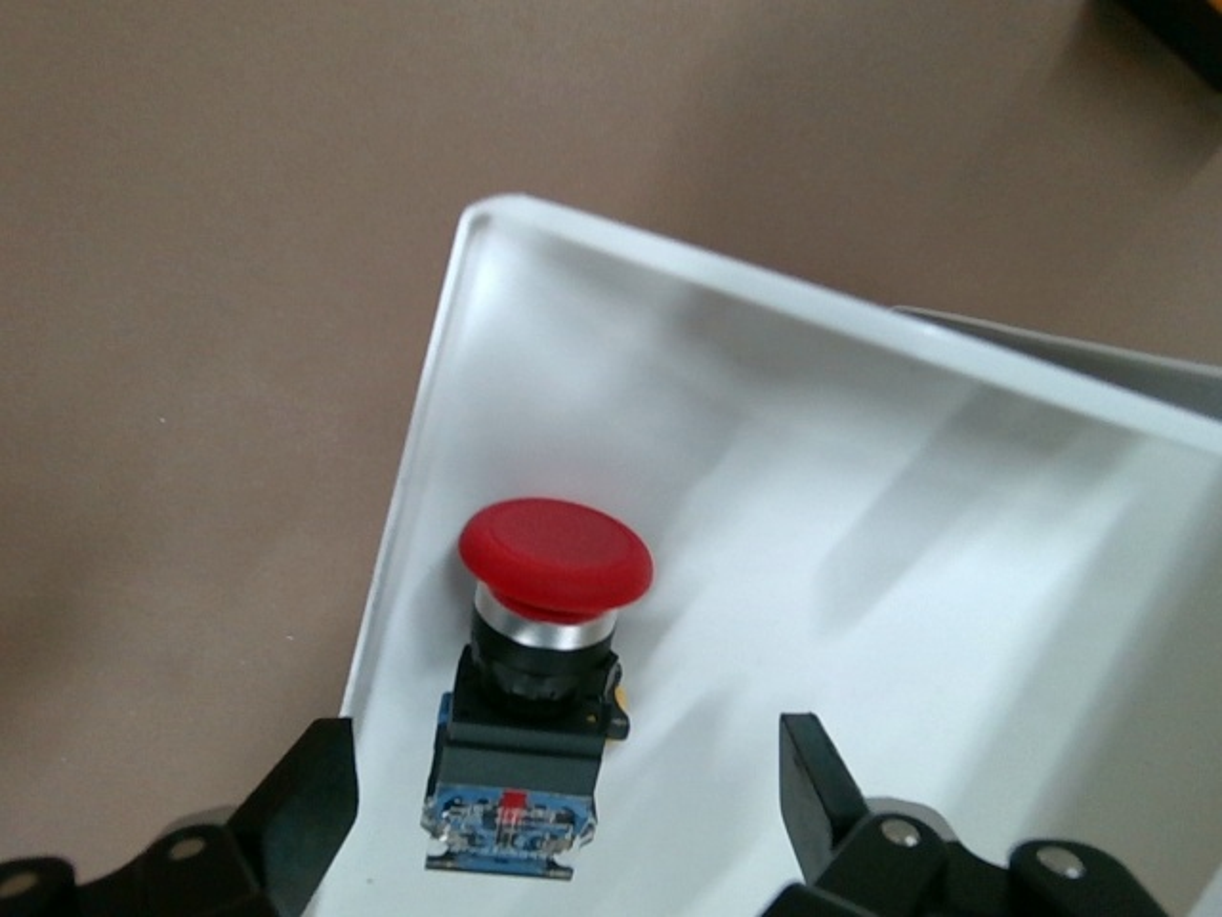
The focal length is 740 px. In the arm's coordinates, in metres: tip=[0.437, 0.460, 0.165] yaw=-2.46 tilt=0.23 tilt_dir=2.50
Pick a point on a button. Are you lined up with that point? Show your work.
Button: pixel (535, 669)
Spot straight below the gripper: (566, 657)
Error right in the image ≈ -0.008 m
Error up in the image ≈ -0.003 m
Image right, in the arm's axes = (cos(yaw), sin(yaw)) = (cos(-2.46), sin(-2.46)) = (-0.777, -0.630)
Image up, in the arm's axes = (-sin(yaw), cos(yaw)) = (0.630, -0.777)
Move = error right · image right + error up · image up = -0.008 · (-0.777, -0.630) + (-0.003) · (0.630, -0.777) = (0.004, 0.007) m
Target = tip + move = (0.437, 0.460) + (0.004, 0.007) = (0.441, 0.467) m
Length of the move = √(0.004² + 0.007²) = 0.008 m
Lined up (within 0.02 m)? 0.008 < 0.02, so yes
